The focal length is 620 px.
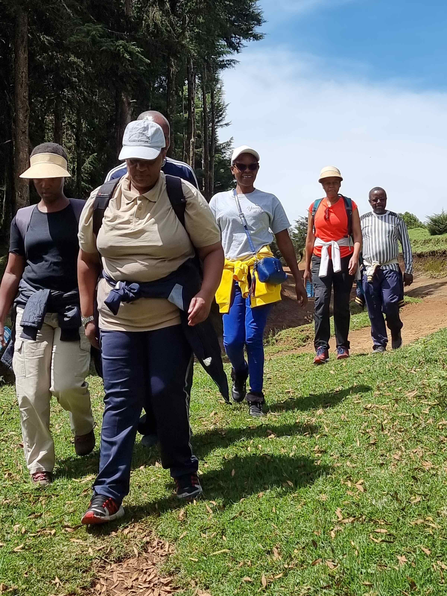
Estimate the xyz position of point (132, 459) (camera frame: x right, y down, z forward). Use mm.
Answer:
(-753, 1341, 5125)

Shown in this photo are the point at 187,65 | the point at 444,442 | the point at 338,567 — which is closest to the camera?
the point at 338,567

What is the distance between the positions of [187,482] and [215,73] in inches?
1340

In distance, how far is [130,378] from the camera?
3.92m

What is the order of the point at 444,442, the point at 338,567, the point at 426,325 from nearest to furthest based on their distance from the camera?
the point at 338,567
the point at 444,442
the point at 426,325

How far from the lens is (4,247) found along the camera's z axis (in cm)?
2434

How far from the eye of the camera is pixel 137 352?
3.96 metres

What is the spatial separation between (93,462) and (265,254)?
2489mm

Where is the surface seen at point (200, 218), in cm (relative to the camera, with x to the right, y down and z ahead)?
(-15, -51, 393)

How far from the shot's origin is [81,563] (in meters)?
3.59

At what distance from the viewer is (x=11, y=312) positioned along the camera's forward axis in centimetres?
534

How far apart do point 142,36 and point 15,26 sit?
206 inches

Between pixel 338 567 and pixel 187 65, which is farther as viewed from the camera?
pixel 187 65

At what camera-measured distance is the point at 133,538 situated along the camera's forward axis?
381cm

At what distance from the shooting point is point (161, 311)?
12.9 feet

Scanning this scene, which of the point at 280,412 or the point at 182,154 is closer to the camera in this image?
the point at 280,412

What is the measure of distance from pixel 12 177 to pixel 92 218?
657 inches

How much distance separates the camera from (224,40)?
2909cm

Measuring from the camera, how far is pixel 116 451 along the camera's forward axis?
3842mm

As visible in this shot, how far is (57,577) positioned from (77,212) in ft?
8.71

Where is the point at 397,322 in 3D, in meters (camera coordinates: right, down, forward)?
(2.50, 0.35, 8.90)

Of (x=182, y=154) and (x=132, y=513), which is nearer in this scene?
(x=132, y=513)

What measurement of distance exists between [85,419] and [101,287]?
153 cm
